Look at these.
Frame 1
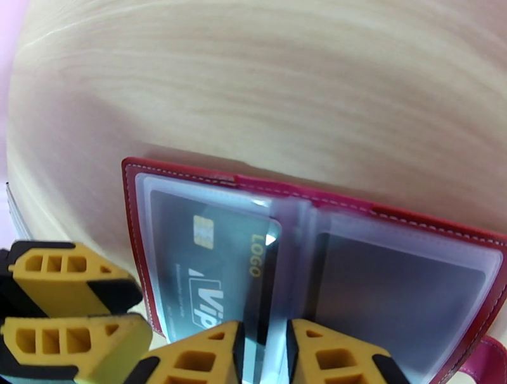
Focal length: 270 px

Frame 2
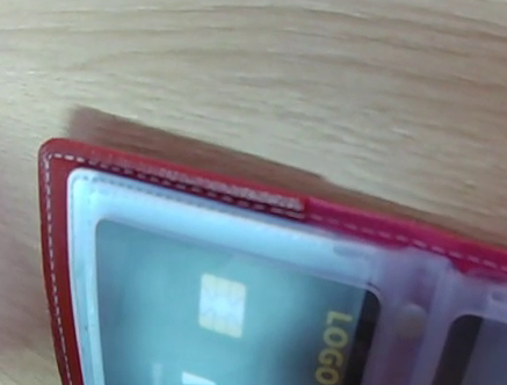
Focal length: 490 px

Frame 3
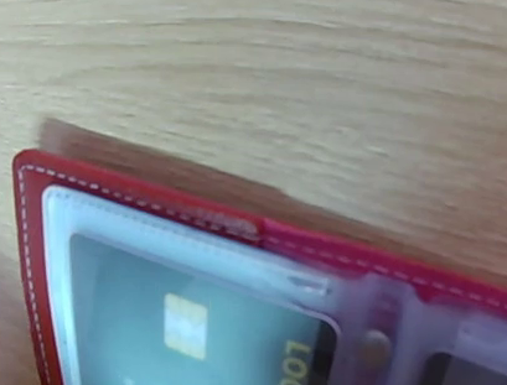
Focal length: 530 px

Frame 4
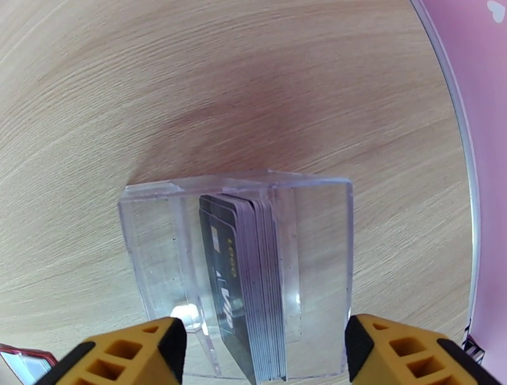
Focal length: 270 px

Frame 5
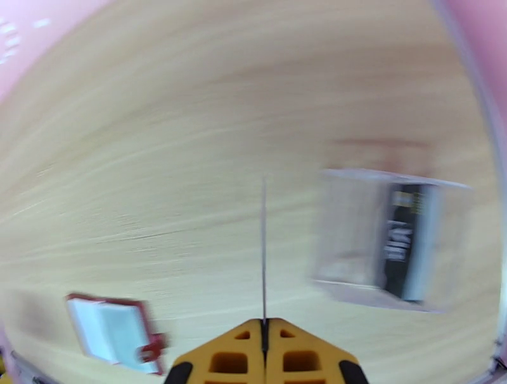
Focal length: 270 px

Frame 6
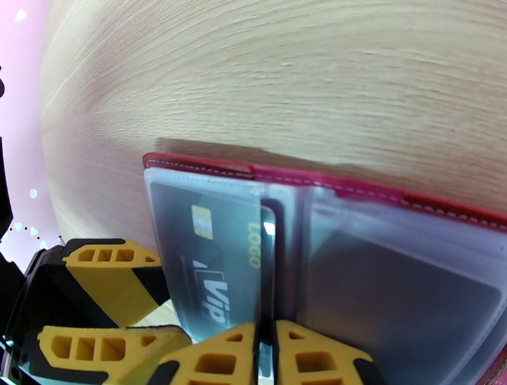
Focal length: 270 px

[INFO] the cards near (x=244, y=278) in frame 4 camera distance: 9.7 cm
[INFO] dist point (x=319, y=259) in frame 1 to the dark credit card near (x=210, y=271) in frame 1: 4.3 cm
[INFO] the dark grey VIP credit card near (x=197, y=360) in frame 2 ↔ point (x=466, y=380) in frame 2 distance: 5.0 cm
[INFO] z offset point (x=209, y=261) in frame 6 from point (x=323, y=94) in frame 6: 3.0 cm
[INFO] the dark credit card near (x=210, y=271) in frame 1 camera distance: 9.9 cm
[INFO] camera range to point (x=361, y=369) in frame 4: 7.2 cm
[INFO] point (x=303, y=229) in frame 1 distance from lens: 8.2 cm
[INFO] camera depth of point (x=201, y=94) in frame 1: 8.8 cm
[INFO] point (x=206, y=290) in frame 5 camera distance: 25.5 cm
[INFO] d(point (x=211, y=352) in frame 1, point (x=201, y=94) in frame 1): 8.5 cm
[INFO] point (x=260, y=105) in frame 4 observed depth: 15.2 cm
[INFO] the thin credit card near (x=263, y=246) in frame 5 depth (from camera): 24.7 cm
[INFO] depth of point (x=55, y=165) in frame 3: 9.7 cm
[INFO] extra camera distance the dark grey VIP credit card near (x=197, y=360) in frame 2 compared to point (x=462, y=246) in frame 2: 2.0 cm
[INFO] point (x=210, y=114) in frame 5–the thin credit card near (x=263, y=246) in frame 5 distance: 14.0 cm
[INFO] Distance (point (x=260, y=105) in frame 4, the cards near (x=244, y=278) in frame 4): 10.1 cm
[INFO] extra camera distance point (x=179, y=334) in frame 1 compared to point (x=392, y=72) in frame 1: 5.9 cm
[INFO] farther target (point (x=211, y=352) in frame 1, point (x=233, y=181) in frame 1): point (x=233, y=181) in frame 1
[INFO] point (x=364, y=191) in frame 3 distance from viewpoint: 7.7 cm
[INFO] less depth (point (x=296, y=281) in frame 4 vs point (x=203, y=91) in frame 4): point (x=203, y=91) in frame 4
